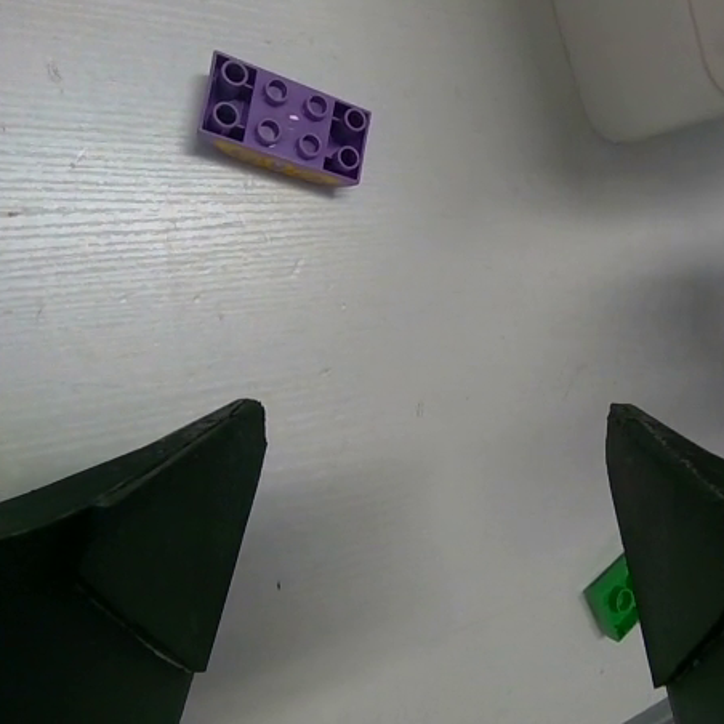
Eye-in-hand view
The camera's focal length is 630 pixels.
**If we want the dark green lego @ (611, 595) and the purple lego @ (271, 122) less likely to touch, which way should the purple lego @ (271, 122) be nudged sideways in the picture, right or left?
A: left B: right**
A

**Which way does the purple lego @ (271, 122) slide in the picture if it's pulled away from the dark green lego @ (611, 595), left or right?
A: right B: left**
B

